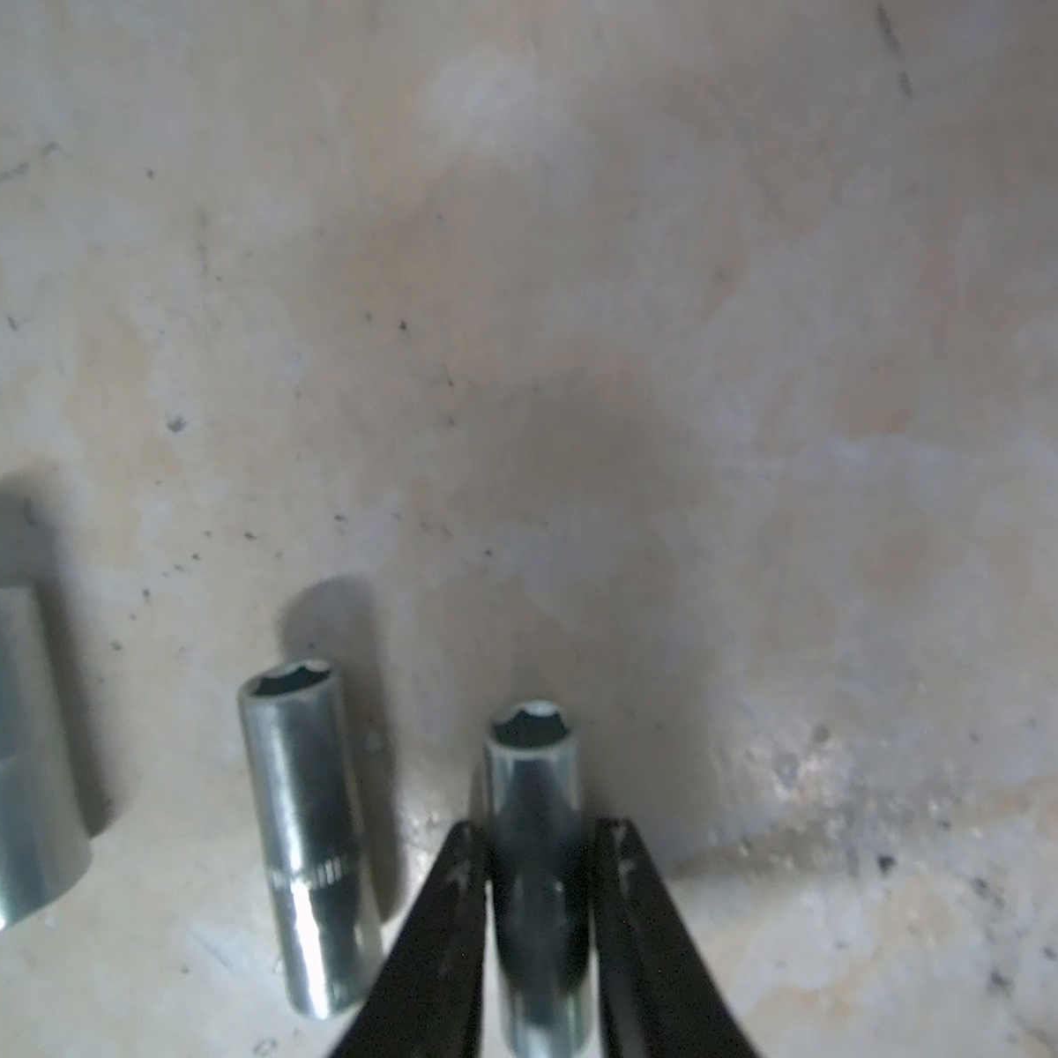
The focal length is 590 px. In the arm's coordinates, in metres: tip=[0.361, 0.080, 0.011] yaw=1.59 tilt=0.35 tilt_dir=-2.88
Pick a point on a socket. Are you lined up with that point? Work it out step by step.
Socket: pixel (534, 778)
Spot straight below the gripper: (523, 855)
Offset right in the picture ~ 0.002 m
Offset up in the picture ~ 0.019 m
Picture right, in the arm's axes = (cos(yaw), sin(yaw)) = (cos(1.59), sin(1.59)) = (-0.019, 1.000)
Picture up, in the arm's axes = (-sin(yaw), cos(yaw)) = (-1.000, -0.019)
Move = offset right * picture right + offset up * picture up = 0.002 * (-0.019, 1.000) + 0.019 * (-1.000, -0.019) = (-0.019, 0.002) m
Goal = tip + move = (0.361, 0.080) + (-0.019, 0.002) = (0.342, 0.082) m
Distance to move = sqrt((-0.019)**2 + 0.002**2) = 0.019 m
Lined up (within 0.02 m)? 0.019 < 0.02, so yes
